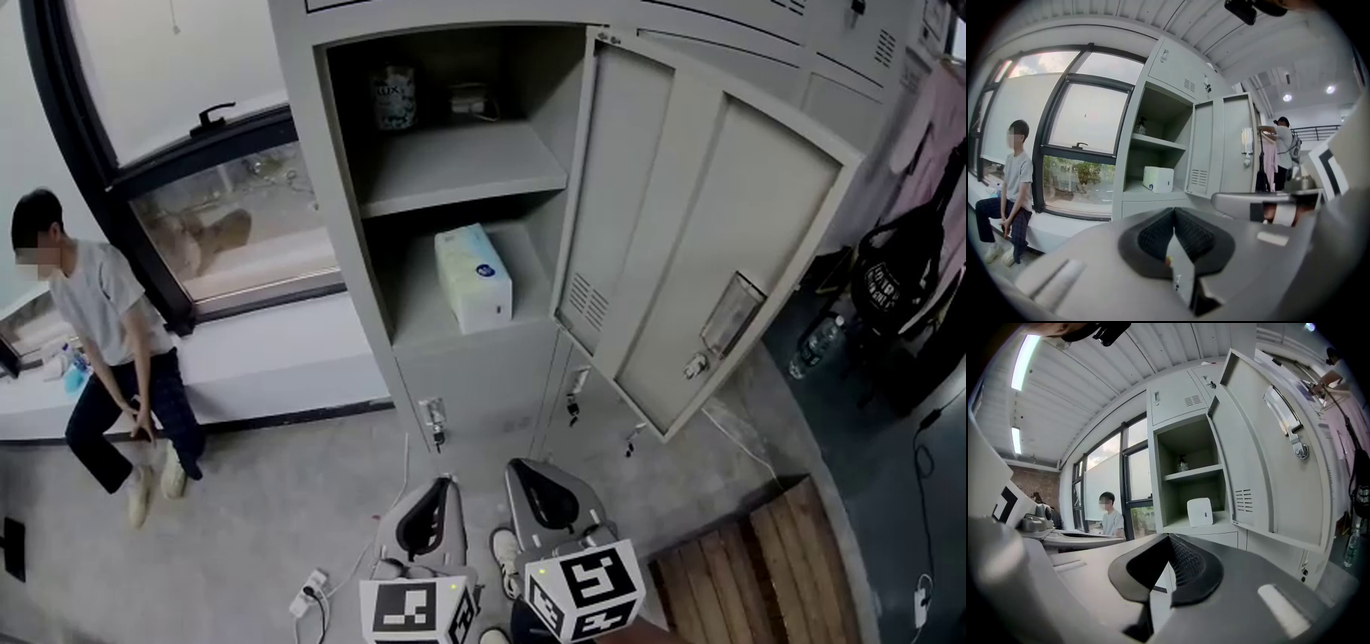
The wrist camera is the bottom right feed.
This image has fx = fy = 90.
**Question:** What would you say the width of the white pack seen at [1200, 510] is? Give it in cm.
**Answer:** My estimate is 8cm.

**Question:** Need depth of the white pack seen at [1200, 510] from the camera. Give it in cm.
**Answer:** 30cm from the camera.

